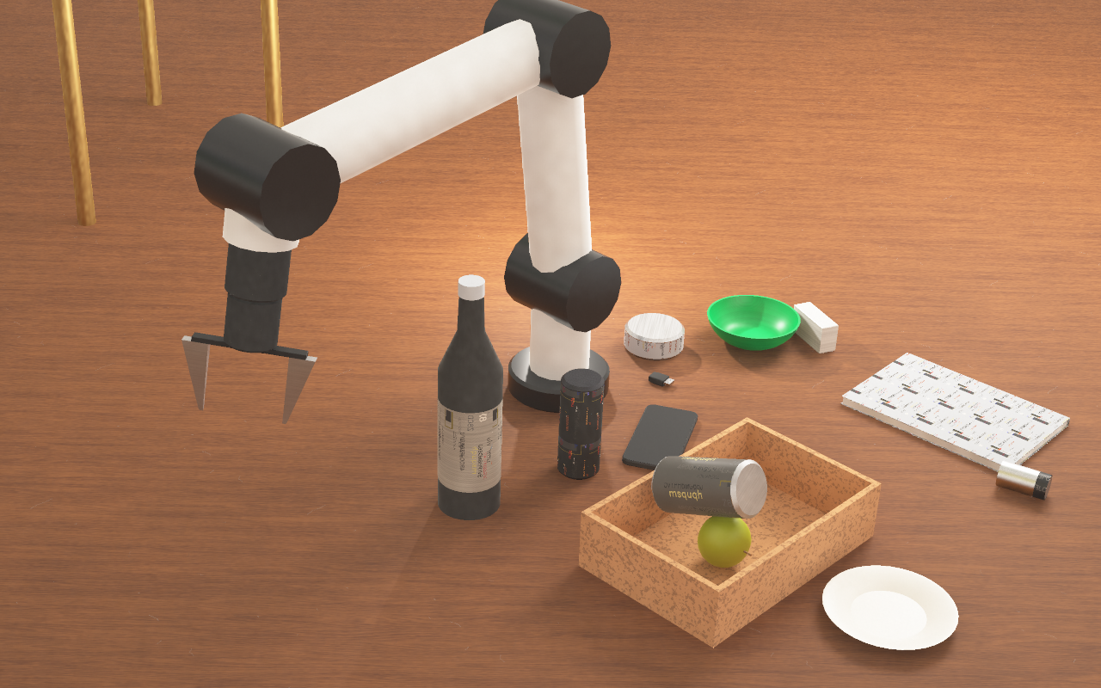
How much distance lies between the can at <654, 336> and the phone at <659, 436>, point to point, in meters? Digits only.

0.22

Along the viewing direction, how far away is the phone at <659, 436>, in meters? Digits only.

2.11

Please tell me the depth of the plug at <661, 379> as seen from the camera. (Unit: meters) Digits only.

2.23

